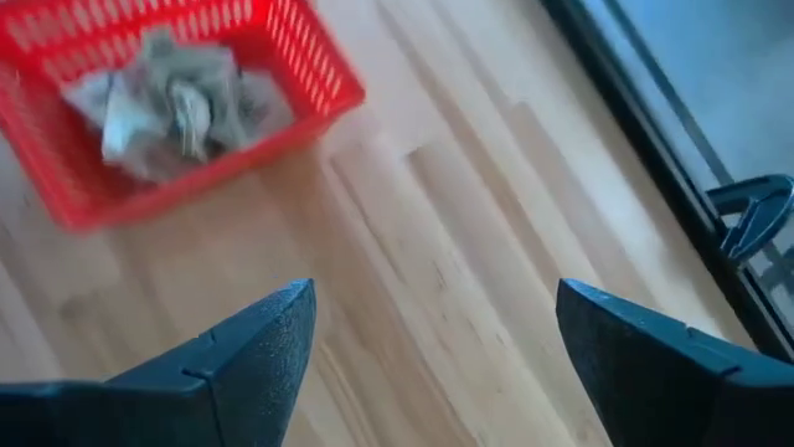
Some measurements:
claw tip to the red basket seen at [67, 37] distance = 23.2 centimeters
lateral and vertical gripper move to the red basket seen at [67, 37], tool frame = left: 18.0 centimeters / up: 7.3 centimeters
